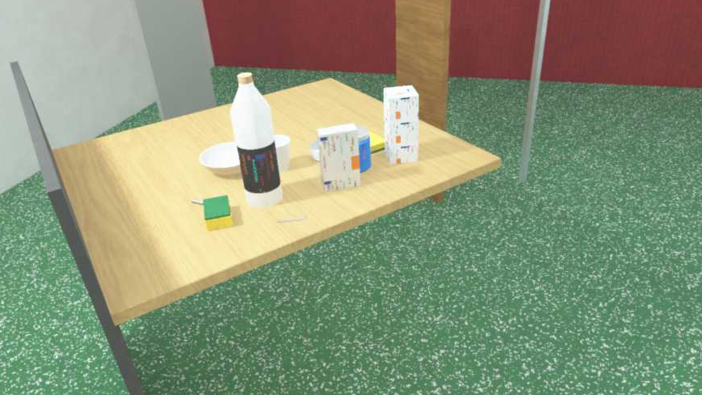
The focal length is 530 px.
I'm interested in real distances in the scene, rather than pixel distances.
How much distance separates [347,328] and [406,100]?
1073mm

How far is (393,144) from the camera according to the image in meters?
1.380

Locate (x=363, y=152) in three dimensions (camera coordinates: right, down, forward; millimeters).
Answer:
(31, -115, 1345)

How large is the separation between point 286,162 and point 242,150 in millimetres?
223

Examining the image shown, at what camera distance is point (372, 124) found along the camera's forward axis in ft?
5.402

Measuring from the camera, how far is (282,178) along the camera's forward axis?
4.519ft

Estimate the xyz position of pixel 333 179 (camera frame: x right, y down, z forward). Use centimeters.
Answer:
(-4.2, -4.5, 129.3)

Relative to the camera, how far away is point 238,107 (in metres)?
1.141

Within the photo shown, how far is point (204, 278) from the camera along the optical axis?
1.047 metres

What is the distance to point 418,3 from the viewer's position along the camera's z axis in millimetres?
2429

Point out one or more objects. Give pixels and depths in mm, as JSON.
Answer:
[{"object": "box", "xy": [338, 157], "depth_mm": 1266}, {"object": "bowl", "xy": [222, 159], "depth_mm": 1467}, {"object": "sponge", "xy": [217, 213], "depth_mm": 1182}, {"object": "bottle", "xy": [256, 145], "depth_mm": 1174}]

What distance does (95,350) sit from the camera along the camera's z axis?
204.1 cm

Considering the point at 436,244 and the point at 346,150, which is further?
the point at 436,244

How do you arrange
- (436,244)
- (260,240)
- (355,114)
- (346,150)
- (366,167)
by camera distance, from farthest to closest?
(436,244) > (355,114) > (366,167) > (346,150) > (260,240)

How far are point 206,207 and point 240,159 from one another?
0.135 meters

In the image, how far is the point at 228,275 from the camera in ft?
3.533

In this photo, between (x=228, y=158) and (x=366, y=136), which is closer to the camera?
(x=366, y=136)

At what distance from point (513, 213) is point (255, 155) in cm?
184.3
